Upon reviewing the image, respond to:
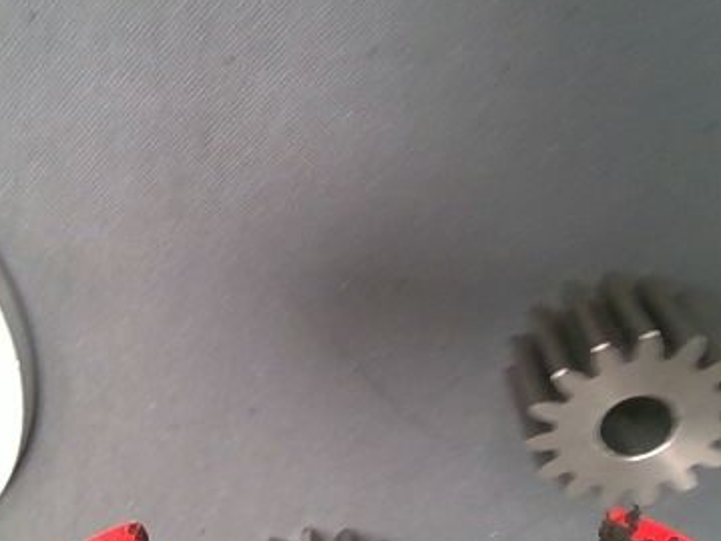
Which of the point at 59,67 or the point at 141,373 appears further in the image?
the point at 141,373

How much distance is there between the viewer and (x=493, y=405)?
0.181 meters

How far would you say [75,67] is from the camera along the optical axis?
0.143 m

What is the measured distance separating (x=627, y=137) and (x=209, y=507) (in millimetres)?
130

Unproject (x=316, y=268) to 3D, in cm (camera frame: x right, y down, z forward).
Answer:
(-0.9, 0.0, 16.3)

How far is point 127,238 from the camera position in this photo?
158 millimetres

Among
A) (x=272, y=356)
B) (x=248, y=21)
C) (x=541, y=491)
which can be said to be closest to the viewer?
(x=248, y=21)

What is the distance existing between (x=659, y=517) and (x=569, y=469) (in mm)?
57

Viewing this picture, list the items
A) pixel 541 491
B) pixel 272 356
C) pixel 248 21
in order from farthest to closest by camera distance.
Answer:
pixel 541 491, pixel 272 356, pixel 248 21

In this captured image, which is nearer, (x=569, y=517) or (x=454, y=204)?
(x=454, y=204)

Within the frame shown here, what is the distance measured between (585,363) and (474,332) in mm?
29

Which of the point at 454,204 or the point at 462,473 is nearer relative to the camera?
the point at 454,204

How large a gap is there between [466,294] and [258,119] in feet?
0.188

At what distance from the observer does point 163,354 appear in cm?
17.1

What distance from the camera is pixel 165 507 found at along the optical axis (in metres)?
0.192

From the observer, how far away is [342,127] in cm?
15.0

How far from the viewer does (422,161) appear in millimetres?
154

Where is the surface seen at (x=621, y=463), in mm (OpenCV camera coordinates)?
(53, 39, 157)

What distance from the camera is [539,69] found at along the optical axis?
14.7 centimetres

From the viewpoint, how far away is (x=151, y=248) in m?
0.159

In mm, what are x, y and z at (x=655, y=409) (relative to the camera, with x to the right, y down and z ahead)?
(60, 28, 157)

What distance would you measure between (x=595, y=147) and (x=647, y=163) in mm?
11

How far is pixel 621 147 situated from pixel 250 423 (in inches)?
3.97
